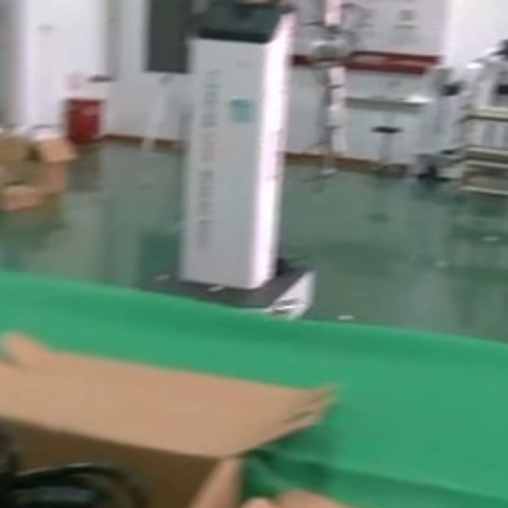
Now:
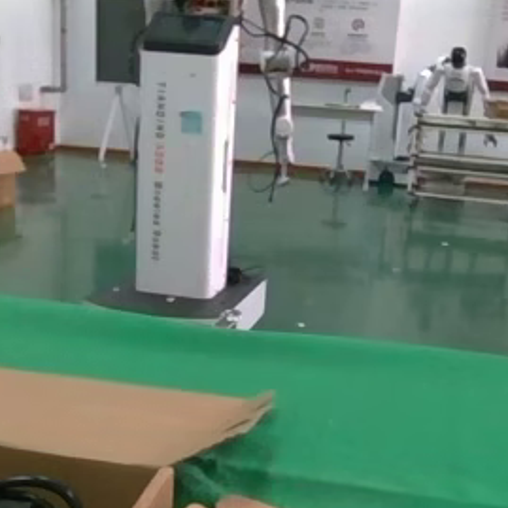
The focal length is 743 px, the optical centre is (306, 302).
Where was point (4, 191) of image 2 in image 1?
[54, 179]
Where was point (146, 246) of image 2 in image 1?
[193, 235]
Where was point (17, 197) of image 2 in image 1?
[66, 185]
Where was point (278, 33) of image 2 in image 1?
[327, 22]
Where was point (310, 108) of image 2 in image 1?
[356, 100]
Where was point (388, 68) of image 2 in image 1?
[436, 60]
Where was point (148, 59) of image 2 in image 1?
[197, 48]
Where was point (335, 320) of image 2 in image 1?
[379, 313]
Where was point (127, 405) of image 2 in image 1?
[184, 392]
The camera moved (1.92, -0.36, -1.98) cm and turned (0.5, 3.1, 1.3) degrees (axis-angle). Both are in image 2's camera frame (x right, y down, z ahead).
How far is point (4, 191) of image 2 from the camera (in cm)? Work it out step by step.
Same point in image 1: (54, 179)
Lens distortion: small
Corrected for the turn = (54, 179) rotated by (-0.5, -3.1, -1.3) degrees = (6, 190)
Shift in x = 6 - 4 = 2 px, too small to triangulate
Depth by eye ≈ 521.0 cm
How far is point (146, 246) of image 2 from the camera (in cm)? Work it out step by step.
Same point in image 1: (193, 235)
Lens distortion: small
Corrected for the turn = (193, 235) rotated by (-0.5, -3.1, -1.3) degrees = (150, 244)
Shift in x = 150 - 146 = 4 px, too small to triangulate
Depth by eye ≈ 264.0 cm
